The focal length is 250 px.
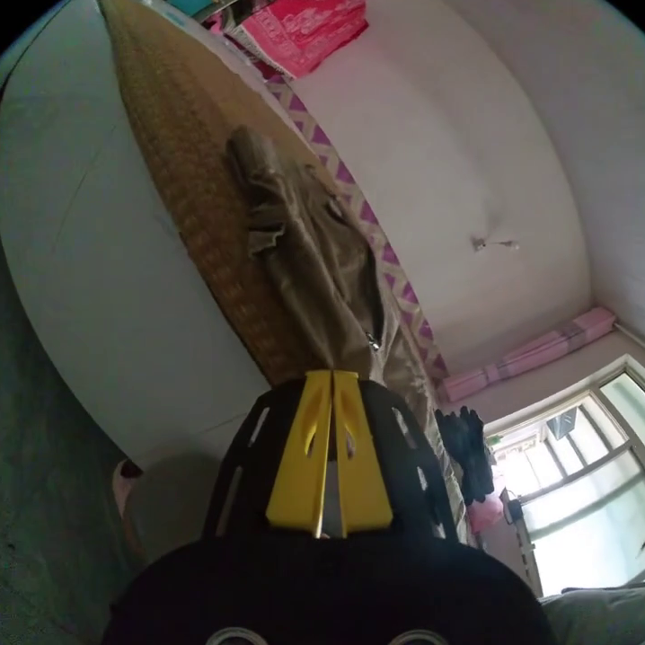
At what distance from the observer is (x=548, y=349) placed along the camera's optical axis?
1955 millimetres

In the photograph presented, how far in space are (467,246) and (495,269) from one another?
1.217 ft

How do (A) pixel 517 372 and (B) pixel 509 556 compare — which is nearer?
(B) pixel 509 556

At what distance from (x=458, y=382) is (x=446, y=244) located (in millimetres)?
1384

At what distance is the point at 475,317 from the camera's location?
2.369 meters

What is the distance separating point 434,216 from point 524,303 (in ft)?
4.310

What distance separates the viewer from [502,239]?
6.614 feet

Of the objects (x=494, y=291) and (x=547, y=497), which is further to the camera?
(x=494, y=291)

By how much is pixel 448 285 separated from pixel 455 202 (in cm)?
80.0

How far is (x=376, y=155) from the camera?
2.000 meters

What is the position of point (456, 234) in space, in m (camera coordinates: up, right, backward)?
(0.864, 1.229, -2.126)

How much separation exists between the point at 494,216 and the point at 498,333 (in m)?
1.236

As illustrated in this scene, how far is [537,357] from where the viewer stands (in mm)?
2016

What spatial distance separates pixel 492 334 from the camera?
7.799 ft

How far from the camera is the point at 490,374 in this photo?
224.3 centimetres

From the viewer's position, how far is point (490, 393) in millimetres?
2171

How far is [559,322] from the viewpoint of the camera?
2.112m

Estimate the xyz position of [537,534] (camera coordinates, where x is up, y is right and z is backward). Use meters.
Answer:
(-1.456, 1.574, -0.946)

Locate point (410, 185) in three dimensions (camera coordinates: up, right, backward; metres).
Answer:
(1.259, 0.755, -2.055)

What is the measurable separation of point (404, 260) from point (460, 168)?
3.374 ft

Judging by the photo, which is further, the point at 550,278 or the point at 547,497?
the point at 550,278
